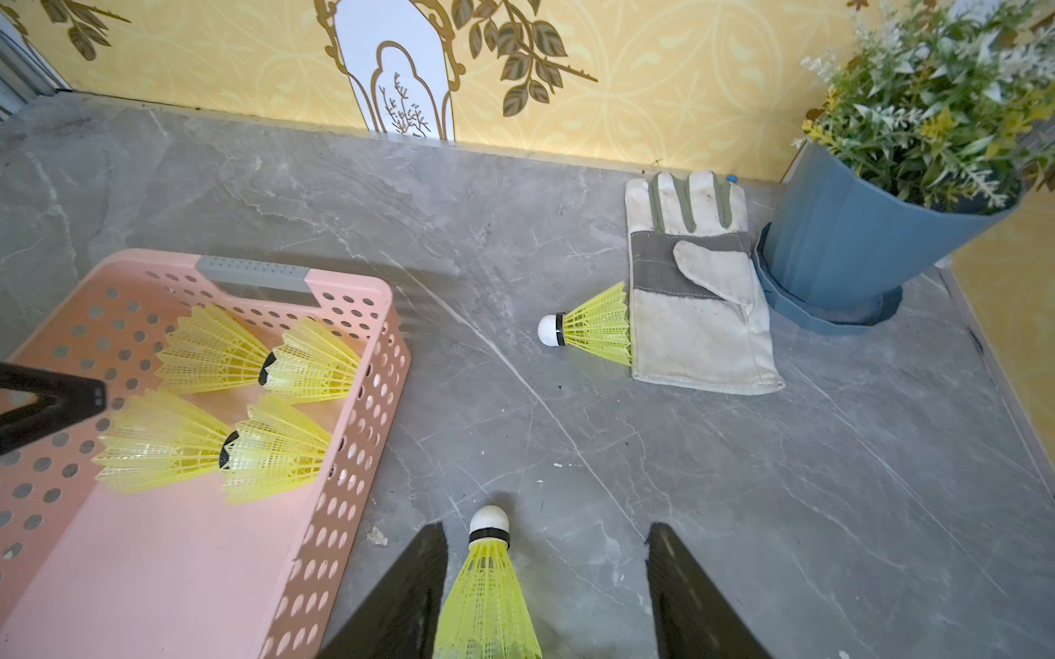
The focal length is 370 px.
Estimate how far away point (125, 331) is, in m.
0.277
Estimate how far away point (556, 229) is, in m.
0.412
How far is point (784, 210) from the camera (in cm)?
33.9
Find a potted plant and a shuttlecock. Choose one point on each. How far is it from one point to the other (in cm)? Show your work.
Potted plant: at (917, 166), depth ~ 25.8 cm
Shuttlecock: at (591, 328), depth ~ 30.1 cm
Offset in the image plane ~ 24.5 cm
Depth offset = 30.1 - 25.8 = 4.3 cm
Straight-line distance = sqrt(offset in the image plane**2 + depth offset**2) = sqrt(24.5**2 + 4.3**2) = 24.9 cm
